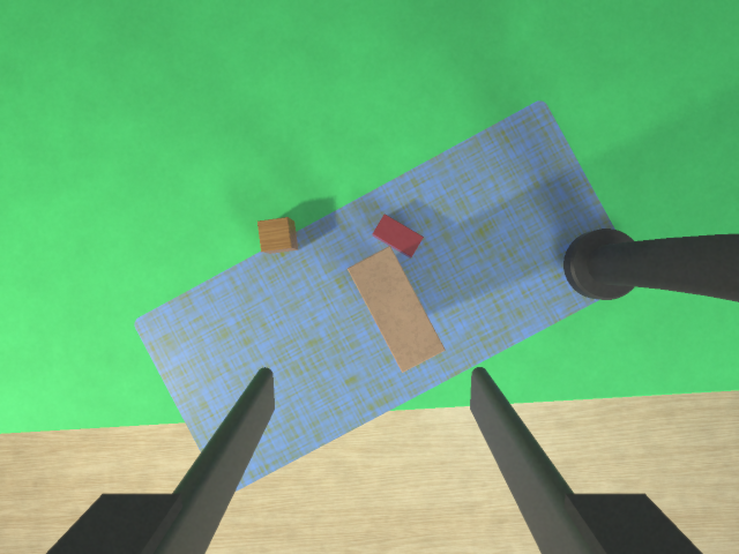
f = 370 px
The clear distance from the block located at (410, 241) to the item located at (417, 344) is 1.8 cm.
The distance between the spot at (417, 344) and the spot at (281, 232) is 25.6 cm.
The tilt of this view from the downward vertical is 2°.
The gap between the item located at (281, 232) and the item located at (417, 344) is 8.9 cm.
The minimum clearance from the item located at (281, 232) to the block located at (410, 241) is 10.0 cm.
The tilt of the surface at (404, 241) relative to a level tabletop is 0°.
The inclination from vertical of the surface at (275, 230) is 90°.
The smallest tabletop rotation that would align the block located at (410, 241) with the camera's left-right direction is 31°.
